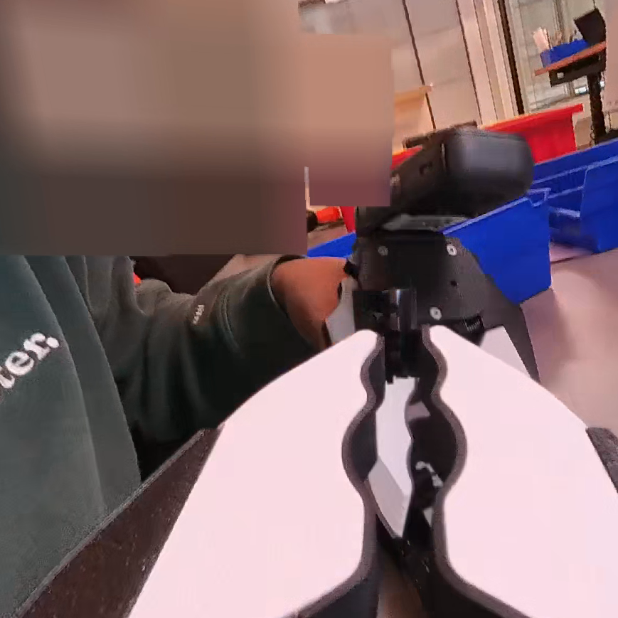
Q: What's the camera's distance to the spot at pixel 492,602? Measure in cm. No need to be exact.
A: 6
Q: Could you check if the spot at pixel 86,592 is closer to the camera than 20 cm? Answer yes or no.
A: Yes.
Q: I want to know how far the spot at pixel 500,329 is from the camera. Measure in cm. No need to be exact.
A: 29
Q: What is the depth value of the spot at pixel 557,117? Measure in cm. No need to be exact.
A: 88
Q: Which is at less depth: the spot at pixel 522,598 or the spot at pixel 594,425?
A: spot at pixel 522,598
